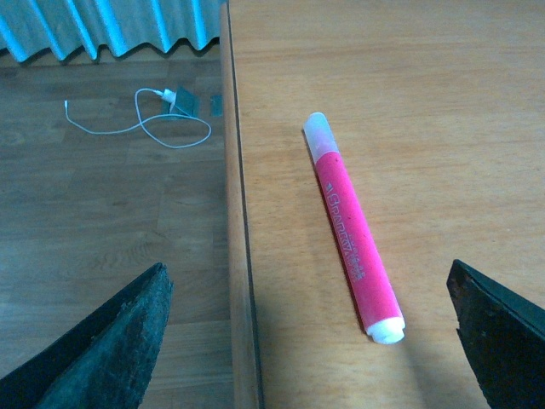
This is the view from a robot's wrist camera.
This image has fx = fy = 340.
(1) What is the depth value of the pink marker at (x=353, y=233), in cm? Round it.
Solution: 16 centimeters.
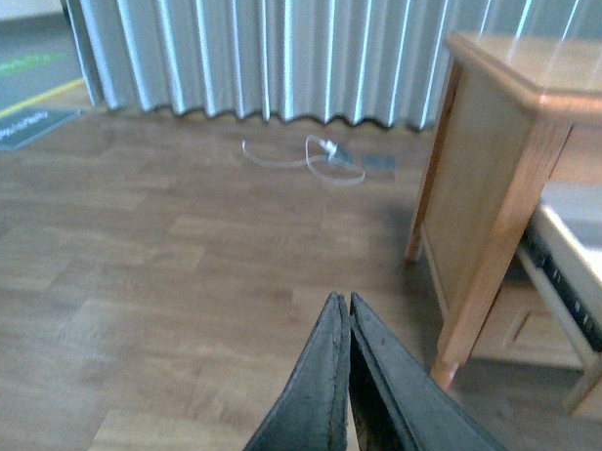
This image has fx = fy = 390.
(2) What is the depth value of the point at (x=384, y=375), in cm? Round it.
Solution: 7 centimeters.
